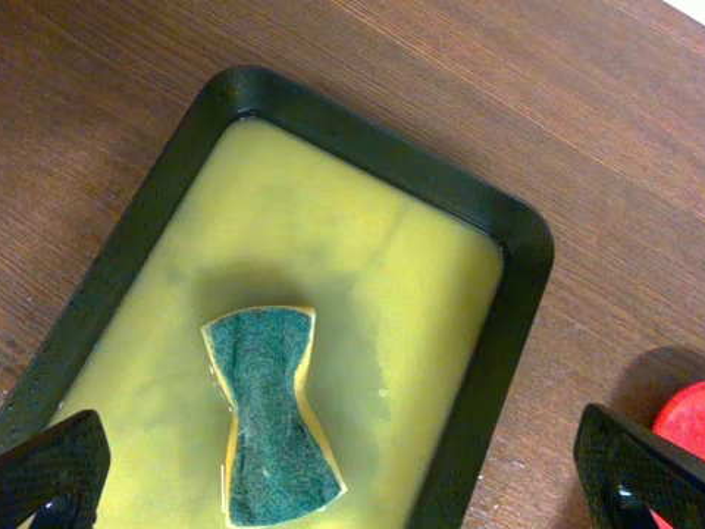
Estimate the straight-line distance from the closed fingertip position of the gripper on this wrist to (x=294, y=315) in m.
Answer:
0.127

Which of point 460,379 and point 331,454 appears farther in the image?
point 460,379

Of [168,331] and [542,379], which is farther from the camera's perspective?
[542,379]

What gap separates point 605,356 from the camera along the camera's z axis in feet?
0.900

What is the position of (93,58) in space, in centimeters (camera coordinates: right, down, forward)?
(-14.4, -11.4, 26.0)

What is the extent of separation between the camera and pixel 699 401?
27.0 centimetres

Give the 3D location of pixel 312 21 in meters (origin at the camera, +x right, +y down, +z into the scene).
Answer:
(-0.025, -0.148, 0.290)

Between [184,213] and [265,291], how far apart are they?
5.8 cm

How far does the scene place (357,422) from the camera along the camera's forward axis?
0.237 metres

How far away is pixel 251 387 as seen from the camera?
0.686ft

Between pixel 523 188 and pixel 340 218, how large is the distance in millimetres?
116

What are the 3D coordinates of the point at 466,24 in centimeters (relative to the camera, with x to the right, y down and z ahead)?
(7.4, -15.6, 31.0)

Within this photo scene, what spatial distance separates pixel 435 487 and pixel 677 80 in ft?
1.043

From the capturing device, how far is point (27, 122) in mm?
245

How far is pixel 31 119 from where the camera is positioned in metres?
0.246

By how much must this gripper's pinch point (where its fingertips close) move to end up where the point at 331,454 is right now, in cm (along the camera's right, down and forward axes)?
(-0.7, 5.2, 11.9)

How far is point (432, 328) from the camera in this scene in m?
0.255

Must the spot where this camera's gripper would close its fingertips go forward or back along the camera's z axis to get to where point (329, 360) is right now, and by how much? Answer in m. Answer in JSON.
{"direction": "forward", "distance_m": 0.146}

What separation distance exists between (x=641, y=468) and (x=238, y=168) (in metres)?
0.226

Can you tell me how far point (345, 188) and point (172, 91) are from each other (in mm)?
111

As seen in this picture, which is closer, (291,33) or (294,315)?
(294,315)

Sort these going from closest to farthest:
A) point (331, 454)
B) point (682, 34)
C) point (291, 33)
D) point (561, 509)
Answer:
point (331, 454), point (561, 509), point (291, 33), point (682, 34)

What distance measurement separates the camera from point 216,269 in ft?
0.792

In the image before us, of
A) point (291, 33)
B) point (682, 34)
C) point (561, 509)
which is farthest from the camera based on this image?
point (682, 34)

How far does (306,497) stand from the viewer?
201 mm

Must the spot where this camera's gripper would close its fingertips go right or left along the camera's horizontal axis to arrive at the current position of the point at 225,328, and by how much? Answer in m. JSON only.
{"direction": "left", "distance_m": 0.055}

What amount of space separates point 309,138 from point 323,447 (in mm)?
161
